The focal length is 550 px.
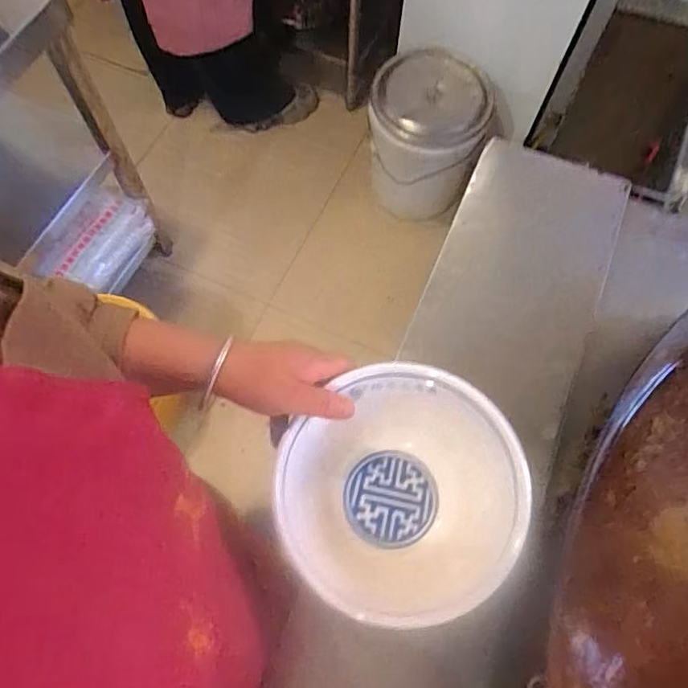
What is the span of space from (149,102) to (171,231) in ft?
1.33

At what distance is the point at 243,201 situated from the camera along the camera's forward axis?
1.72 meters

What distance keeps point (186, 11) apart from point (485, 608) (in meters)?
1.38

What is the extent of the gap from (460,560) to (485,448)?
3.82 inches

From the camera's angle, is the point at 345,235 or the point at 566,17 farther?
the point at 345,235

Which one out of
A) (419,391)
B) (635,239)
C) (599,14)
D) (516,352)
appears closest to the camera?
(419,391)

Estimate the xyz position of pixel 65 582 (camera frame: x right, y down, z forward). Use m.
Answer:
(-0.106, 0.091, 0.208)

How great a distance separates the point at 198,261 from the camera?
63.06 inches

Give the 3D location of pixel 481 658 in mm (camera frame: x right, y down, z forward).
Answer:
(115, 265, 459)

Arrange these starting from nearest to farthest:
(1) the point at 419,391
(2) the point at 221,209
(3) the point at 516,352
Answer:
(1) the point at 419,391 → (3) the point at 516,352 → (2) the point at 221,209

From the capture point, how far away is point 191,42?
136.7cm

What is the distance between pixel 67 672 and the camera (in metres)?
0.20

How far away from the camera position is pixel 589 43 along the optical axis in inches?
56.60

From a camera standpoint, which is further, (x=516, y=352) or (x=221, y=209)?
(x=221, y=209)

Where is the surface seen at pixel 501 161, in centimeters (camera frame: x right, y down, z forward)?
(19.4, -22.4, 67.0)

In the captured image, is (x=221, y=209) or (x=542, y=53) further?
(x=221, y=209)

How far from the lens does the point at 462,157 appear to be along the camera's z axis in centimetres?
138.2

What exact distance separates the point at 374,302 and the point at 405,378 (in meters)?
1.12

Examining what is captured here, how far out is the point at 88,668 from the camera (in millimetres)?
206

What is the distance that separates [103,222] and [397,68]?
844 mm

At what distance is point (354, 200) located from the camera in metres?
1.69

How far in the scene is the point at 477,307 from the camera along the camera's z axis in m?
0.60

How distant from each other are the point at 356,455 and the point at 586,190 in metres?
0.40
